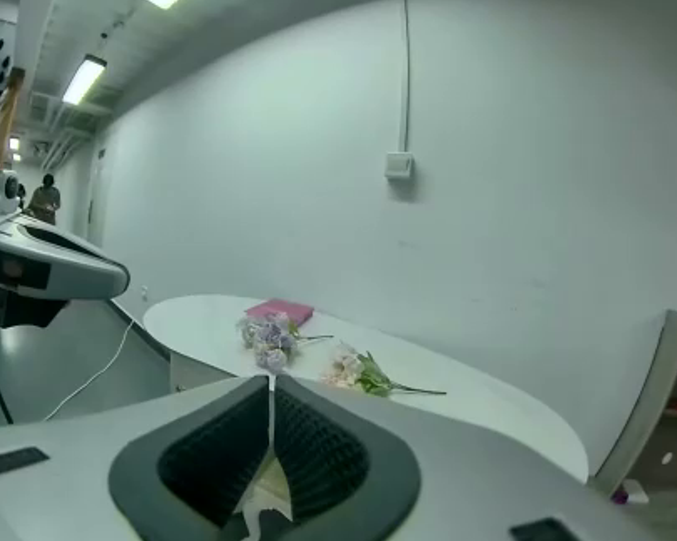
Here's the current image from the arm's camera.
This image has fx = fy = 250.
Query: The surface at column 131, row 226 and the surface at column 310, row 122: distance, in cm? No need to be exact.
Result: About 192 cm apart.
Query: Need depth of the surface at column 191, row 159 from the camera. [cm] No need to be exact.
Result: I'd say 132 cm.
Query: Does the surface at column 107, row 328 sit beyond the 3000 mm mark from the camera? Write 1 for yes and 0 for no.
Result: 0
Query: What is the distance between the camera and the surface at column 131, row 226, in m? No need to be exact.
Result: Its depth is about 1.74 m.
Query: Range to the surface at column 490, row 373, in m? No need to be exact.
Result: Approximately 0.73 m.
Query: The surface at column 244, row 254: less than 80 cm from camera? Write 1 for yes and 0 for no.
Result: 0
